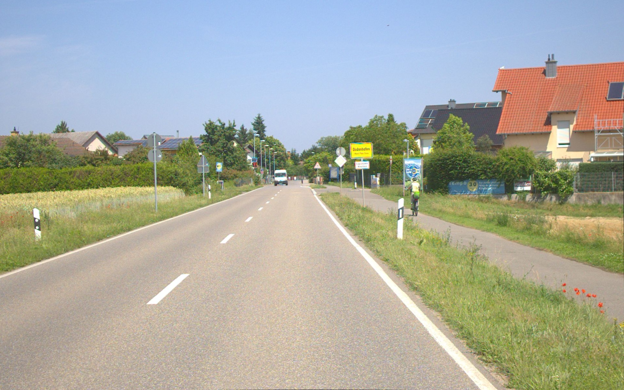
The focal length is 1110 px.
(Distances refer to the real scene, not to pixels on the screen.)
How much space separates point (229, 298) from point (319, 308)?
1539mm

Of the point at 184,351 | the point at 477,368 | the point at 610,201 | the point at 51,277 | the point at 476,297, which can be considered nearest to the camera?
the point at 477,368

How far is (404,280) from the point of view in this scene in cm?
1591

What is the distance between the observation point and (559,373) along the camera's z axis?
26.3 feet

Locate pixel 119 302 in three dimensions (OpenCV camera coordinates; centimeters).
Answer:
(-230, 133, 1339)

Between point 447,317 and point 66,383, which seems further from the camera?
point 447,317

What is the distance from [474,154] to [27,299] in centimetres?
6272

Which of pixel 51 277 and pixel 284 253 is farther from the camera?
pixel 284 253

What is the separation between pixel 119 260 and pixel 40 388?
12704mm

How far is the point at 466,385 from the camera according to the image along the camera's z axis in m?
7.99

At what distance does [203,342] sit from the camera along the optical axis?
33.0 feet

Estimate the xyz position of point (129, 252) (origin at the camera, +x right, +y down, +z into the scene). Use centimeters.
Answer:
(-364, 124, 2251)

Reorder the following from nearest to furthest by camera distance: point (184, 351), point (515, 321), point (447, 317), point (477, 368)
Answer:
point (477, 368) < point (184, 351) < point (515, 321) < point (447, 317)

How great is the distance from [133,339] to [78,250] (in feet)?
45.8

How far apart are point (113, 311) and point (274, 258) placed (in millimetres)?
7474

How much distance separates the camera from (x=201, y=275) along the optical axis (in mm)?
16812

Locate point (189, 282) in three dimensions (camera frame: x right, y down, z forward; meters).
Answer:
(-1.69, 1.28, 15.66)

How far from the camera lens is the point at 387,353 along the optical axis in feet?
30.8

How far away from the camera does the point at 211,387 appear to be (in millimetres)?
8008

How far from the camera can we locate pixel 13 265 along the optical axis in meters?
19.2

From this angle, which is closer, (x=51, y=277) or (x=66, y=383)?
(x=66, y=383)

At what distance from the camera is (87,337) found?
10.5m

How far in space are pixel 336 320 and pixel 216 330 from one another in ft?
4.57
